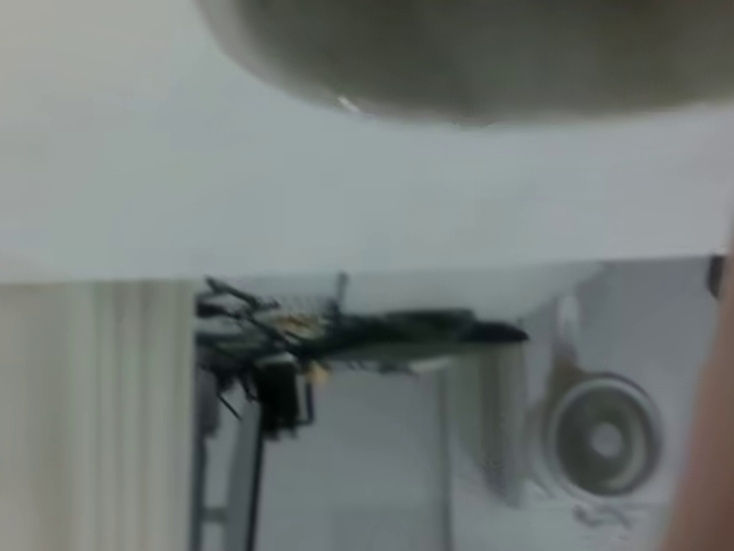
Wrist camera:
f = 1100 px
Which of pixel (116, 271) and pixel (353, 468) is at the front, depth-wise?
Pixel (116, 271), it seems.

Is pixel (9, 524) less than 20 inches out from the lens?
no

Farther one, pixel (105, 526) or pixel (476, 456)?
Probably pixel (476, 456).

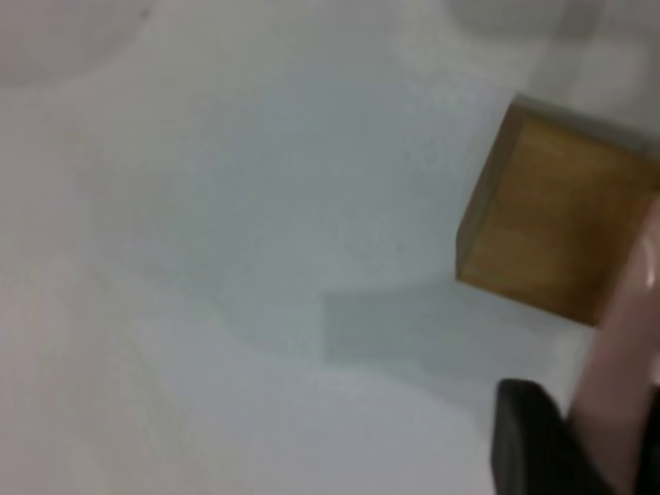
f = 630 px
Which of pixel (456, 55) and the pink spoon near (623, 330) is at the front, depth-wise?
The pink spoon near (623, 330), it seems.

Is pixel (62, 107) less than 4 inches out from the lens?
no

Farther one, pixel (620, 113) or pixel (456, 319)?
Probably pixel (456, 319).

